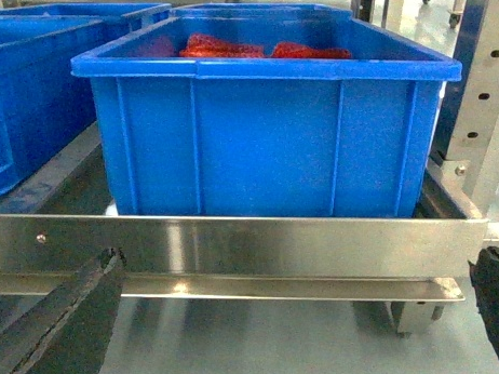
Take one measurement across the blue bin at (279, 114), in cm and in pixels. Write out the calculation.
Physical size ~ 31.5 cm
Opposite edges: (98, 112), (435, 116)
Size in pixels = sqrt((435 - 98)**2 + (116 - 112)**2) = 337 px
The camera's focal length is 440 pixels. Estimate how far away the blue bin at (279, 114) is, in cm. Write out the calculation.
Distance = focal length * physical size / size in pixels = 440 * 31.5 / 337 = 41.1 cm
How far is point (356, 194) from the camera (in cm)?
44.0
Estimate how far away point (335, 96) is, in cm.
39.2
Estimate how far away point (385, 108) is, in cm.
39.8
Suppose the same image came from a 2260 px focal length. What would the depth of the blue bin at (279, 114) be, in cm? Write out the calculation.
Distance = focal length * physical size / size in pixels = 2260 * 31.5 / 337 = 211.2 cm
